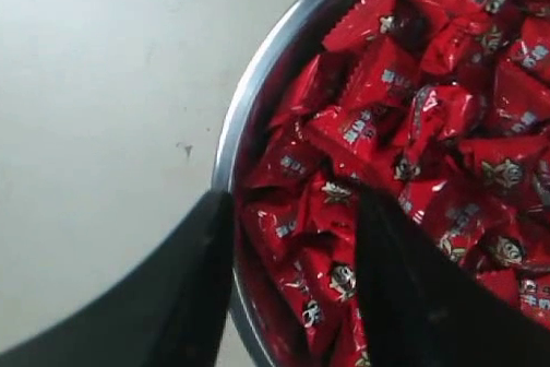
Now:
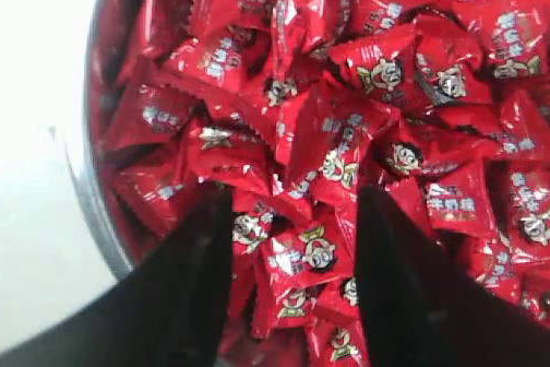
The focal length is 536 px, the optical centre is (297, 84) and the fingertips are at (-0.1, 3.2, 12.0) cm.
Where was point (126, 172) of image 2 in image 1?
[252, 205]
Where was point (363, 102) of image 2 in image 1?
[482, 194]
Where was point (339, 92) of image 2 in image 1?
[461, 180]
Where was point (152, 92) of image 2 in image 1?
[292, 144]
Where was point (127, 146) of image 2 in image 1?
[261, 187]
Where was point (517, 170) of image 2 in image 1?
out of view
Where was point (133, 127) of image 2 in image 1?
[270, 171]
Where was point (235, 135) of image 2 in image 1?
[353, 195]
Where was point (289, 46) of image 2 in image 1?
[425, 131]
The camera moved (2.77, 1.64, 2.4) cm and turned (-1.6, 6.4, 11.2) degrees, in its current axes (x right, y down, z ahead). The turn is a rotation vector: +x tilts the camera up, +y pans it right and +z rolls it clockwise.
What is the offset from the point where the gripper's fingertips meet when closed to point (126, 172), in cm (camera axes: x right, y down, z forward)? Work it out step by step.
Match in image 1: (252, 205)
Lens distortion: small
Corrected for the turn = (252, 205) rotated by (1.6, -6.4, -11.2) degrees = (215, 203)
Shift in x = 215 − 126 = 89 px
Pixels from centre = 215 − 297 = -82 px
Depth = (focal length × move right − pixels from centre × move ahead) ÷ shift = (536 × 2.77 − (-82) × 2.4) ÷ 89 = (1484.72 − (-196.8)) ÷ 89 = 1681.52 ÷ 89 = 18.9 cm
Right of the camera = (x − centre x) × depth ÷ focal length = (126 − 297) × 18.9 ÷ 536 = -6.0 cm
Down from the camera = (y − centre y) × depth ÷ focal length = (172 − 84) × 18.9 ÷ 536 = 3.1 cm
Offset = (right, down, depth) − fingertips = (-6.0, 3.1, 18.9) − (-0.1, 3.2, 12.0) = (-5.9, -0.1, 6.9) cm
Would closing now pinch that exact spot? no
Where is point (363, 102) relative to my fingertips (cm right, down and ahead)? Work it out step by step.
Match in image 1: (482, 194)
Lens distortion: small
Corrected for the turn = (482, 194) rotated by (1.6, -6.4, -11.2) degrees = (432, 144)
Shift in x = 432 − 363 = 69 px
Pixels from centre = 432 − 297 = 135 px
Depth = (focal length × move right − pixels from centre × move ahead) ÷ shift = (536 × 2.77 − 135 × 2.4) ÷ 69 = (1484.72 − 324) ÷ 69 = 1160.72 ÷ 69 = 16.8 cm
Right of the camera = (x − centre x) × depth ÷ focal length = (363 − 297) × 16.8 ÷ 536 = 2.1 cm
Down from the camera = (y − centre y) × depth ÷ focal length = (102 − 84) × 16.8 ÷ 536 = 0.6 cm
Offset = (right, down, depth) − fingertips = (2.1, 0.6, 16.8) − (-0.1, 3.2, 12.0) = (2.2, -2.6, 4.8) cm
Would closing now pinch that exact spot? no
